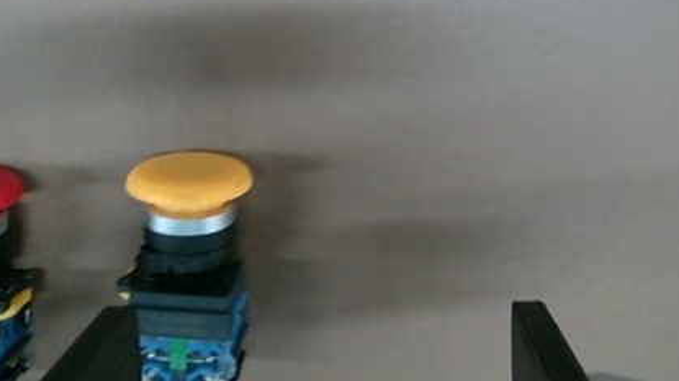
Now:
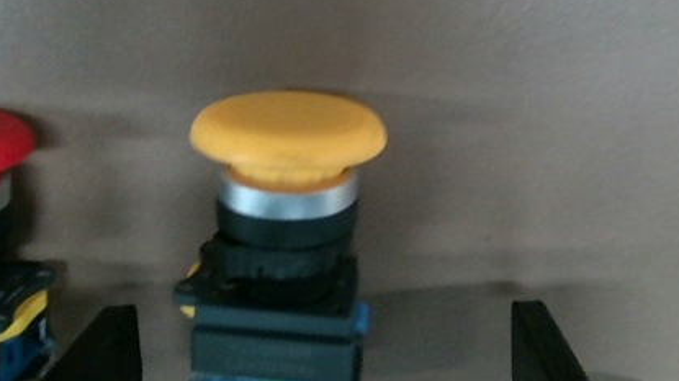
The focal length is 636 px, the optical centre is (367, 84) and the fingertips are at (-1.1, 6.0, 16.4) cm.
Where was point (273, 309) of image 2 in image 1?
[179, 293]
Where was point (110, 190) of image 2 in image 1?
[75, 219]
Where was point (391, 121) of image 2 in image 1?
[262, 170]
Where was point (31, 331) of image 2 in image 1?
[21, 315]
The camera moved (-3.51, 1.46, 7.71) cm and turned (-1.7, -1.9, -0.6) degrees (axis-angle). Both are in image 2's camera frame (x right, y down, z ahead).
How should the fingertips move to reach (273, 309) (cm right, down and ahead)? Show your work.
Same point in image 1: (179, 293)
Lens distortion: small
With the camera's turn undone = (179, 293) rotated by (1.7, 1.9, 0.6) degrees = (201, 269)
Parallax in x = 201 - 273 = -72 px
Pixels from centre = 201 - 367 = -166 px
Depth = (focal length × move right - pixels from centre × move ahead) / parallax = (636 × (-3.51) - (-166) × 7.71) / (-72) = (-2232.36 - (-1279.86)) / (-72) = -952.5 / (-72) = 13.2 cm
Right of the camera = (x - centre x) × depth / focal length = (273 - 367) × 13.2 / 636 = -2.0 cm
Down from the camera = (y - centre y) × depth / focal length = (309 - 84) × 13.2 / 636 = 4.7 cm
From the fingertips = (right, down, depth) - fingertips = (-2.0, 4.7, 13.2) - (-1.1, 6.0, 16.4) = (-0.9, -1.3, -3.2) cm
Between the fingers? maybe
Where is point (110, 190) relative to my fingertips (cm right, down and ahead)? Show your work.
Same point in image 1: (75, 219)
Lens distortion: small, but there's too little parallax to triangulate reliably
Depth by eye ≈ 15.1 cm
Right of the camera = (x - centre x) × depth / focal length = (110 - 367) × 15.1 / 636 = -6.1 cm
Down from the camera = (y - centre y) × depth / focal length = (190 - 84) × 15.1 / 636 = 2.5 cm
From the fingertips = (right, down, depth) - fingertips = (-6.1, 2.5, 15.1) - (-1.1, 6.0, 16.4) = (-5.0, -3.5, -1.3) cm
Between the fingers? no
